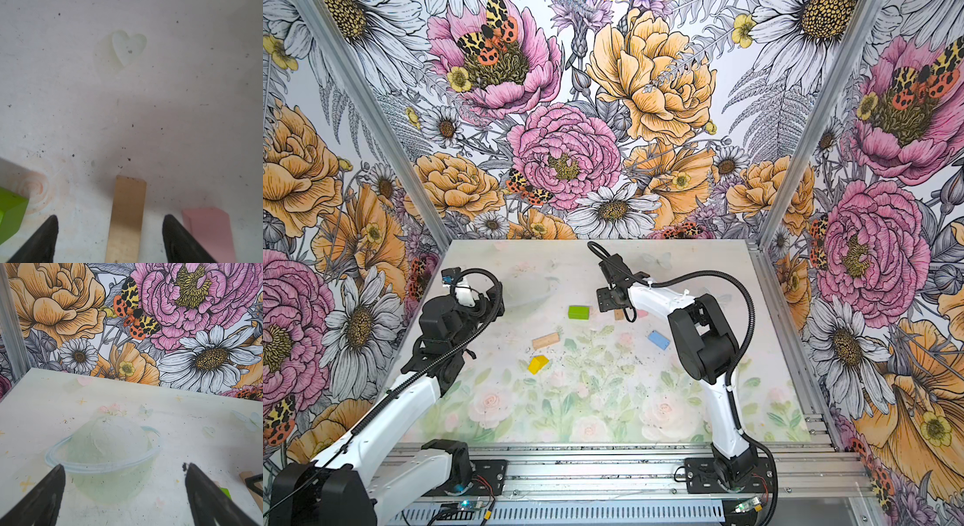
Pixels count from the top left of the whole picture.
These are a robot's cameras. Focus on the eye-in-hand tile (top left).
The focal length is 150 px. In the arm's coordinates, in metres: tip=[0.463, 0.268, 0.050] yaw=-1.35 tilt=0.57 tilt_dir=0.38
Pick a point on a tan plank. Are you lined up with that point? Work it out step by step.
Tan plank: pixel (126, 218)
Going straight down, the gripper lands at: (111, 210)
Gap right in the picture ≈ 0.012 m
Gap up in the picture ≈ -0.006 m
Picture right, in the arm's axes = (cos(yaw), sin(yaw)) = (cos(-1.35), sin(-1.35)) = (0.219, -0.976)
Picture up, in the arm's axes = (-sin(yaw), cos(yaw)) = (0.976, 0.219)
Move = gap right × picture right + gap up × picture up = 0.012 × (0.219, -0.976) + (-0.006) × (0.976, 0.219) = (-0.003, -0.013) m
Goal = tip + move = (0.463, 0.268) + (-0.003, -0.013) = (0.460, 0.255) m
Length of the move = √((-0.003)² + (-0.013)²) = 0.013 m
Lined up (within 0.02 m)? 0.013 < 0.02, so yes
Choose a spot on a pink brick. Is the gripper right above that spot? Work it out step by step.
Pink brick: pixel (209, 229)
Going straight down, the gripper lands at: (111, 210)
Gap right in the picture ≈ 0.073 m
Gap up in the picture ≈ -0.011 m
Picture right, in the arm's axes = (cos(yaw), sin(yaw)) = (cos(-1.35), sin(-1.35)) = (0.219, -0.976)
Picture up, in the arm's axes = (-sin(yaw), cos(yaw)) = (0.976, 0.219)
Move = gap right × picture right + gap up × picture up = 0.073 × (0.219, -0.976) + (-0.011) × (0.976, 0.219) = (0.005, -0.074) m
Goal = tip + move = (0.463, 0.268) + (0.005, -0.074) = (0.468, 0.194) m
Length of the move = √(0.005² + (-0.074)²) = 0.074 m
Lined up (within 0.02 m)? 0.074 ≥ 0.02, so no
